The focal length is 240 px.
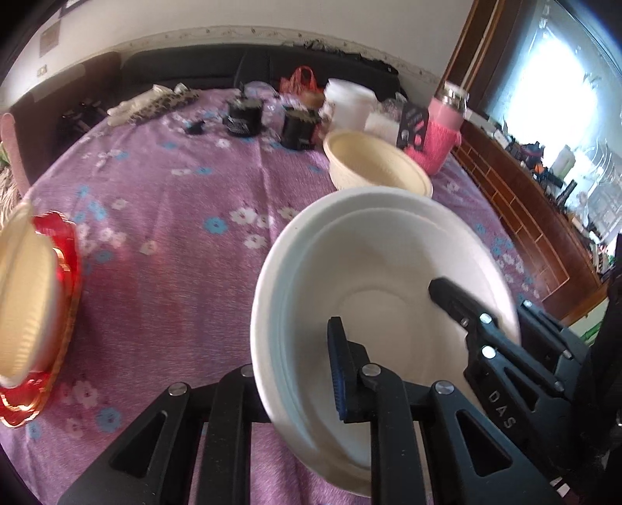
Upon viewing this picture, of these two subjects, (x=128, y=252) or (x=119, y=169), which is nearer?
(x=128, y=252)

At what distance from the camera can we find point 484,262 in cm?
12.2

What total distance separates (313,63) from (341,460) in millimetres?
1520

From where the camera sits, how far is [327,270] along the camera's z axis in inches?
4.93

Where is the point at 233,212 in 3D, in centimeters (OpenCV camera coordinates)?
(-7.9, -5.1, 23.5)

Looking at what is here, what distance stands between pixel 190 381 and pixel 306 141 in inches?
13.16

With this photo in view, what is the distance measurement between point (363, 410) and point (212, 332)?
0.130 meters

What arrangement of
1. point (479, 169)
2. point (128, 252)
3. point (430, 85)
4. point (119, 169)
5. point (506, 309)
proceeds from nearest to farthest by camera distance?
point (506, 309) < point (128, 252) < point (119, 169) < point (479, 169) < point (430, 85)

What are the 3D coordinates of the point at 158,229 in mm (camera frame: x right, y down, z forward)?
(-150, -32, 201)

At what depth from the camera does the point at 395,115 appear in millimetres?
968

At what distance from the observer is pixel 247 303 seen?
181 millimetres

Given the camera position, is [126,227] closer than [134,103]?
Yes

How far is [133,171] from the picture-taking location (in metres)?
0.242

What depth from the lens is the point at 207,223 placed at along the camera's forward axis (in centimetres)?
21.9

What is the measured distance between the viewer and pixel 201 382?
0.136 m

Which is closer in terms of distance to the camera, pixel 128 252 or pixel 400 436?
pixel 400 436

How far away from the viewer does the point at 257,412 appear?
0.216ft

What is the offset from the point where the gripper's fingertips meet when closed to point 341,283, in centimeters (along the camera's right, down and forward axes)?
(1.8, -2.2, 0.7)

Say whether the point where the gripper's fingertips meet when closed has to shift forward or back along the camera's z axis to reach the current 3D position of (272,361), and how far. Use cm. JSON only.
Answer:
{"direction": "back", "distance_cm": 5.6}

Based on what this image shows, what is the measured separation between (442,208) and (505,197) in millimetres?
997

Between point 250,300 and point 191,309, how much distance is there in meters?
0.048

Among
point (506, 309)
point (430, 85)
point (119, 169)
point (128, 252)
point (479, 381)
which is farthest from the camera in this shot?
point (430, 85)

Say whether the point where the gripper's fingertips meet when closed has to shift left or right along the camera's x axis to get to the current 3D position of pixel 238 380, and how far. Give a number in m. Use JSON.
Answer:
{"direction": "left", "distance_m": 0.025}

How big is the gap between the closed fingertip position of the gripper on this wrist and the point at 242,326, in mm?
65

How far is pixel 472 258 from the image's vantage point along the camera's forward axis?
5.04 inches

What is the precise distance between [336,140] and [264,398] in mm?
290

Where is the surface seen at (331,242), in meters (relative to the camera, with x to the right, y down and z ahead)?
(0.011, -0.009, 0.120)
